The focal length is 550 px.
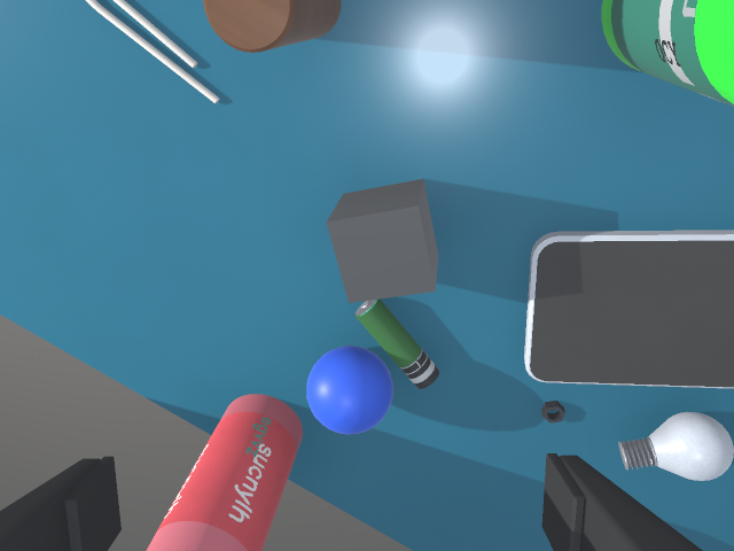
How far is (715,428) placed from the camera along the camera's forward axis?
250 millimetres

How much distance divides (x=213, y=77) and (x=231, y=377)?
0.513ft

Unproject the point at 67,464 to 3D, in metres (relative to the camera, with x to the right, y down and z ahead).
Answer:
(-0.840, 0.529, 1.552)

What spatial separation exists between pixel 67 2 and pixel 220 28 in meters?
0.118

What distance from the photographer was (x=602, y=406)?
277mm

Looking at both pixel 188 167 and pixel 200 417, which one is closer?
pixel 188 167

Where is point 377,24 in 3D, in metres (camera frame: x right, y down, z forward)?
(0.004, -0.098, 0.216)

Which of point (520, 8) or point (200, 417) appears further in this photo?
point (200, 417)

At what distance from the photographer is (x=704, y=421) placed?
0.253 metres

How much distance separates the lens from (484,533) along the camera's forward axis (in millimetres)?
328

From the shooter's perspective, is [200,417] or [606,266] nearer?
[606,266]

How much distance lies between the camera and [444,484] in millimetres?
316

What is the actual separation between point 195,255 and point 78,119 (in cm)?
7.9

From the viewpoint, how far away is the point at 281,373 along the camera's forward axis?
0.977ft

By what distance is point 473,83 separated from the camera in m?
0.220

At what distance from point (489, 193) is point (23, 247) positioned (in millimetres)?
236

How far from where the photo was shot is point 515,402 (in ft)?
0.931
